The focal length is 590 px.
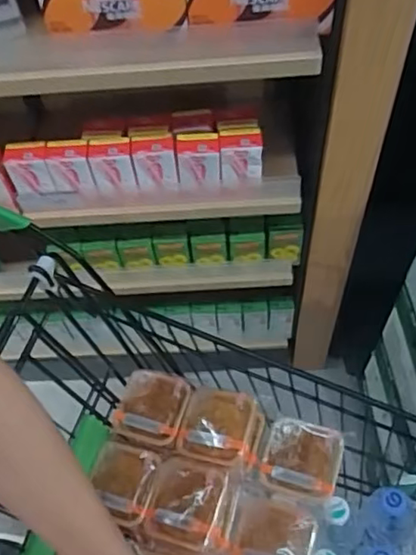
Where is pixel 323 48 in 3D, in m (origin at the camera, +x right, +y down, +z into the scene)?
(0.144, -0.282, 0.758)

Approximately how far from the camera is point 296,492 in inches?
27.40

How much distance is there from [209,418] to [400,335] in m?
0.443

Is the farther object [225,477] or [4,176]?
[4,176]

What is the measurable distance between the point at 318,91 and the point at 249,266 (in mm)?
330

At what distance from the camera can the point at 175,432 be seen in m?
0.736

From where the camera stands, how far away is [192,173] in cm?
91.8

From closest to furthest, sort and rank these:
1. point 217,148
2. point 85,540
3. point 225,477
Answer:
point 85,540 < point 225,477 < point 217,148

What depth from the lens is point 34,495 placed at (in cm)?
42.2

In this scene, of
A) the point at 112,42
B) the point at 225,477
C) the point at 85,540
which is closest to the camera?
the point at 85,540

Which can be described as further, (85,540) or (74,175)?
(74,175)

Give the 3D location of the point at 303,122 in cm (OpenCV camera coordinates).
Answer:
(15.9, -25.3, 99.9)

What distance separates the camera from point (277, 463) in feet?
2.328

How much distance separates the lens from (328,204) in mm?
950

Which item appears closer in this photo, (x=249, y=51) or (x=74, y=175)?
(x=249, y=51)

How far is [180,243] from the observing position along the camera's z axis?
3.551 ft

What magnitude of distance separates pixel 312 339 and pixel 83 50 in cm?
79.0

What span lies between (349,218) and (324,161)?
0.120 meters

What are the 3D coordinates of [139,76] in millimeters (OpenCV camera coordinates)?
(-86, -250, 764)

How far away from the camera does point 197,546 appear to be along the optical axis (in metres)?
0.647

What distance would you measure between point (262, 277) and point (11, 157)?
49.2cm

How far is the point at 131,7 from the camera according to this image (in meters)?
0.721

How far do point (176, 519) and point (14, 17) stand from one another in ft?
2.160
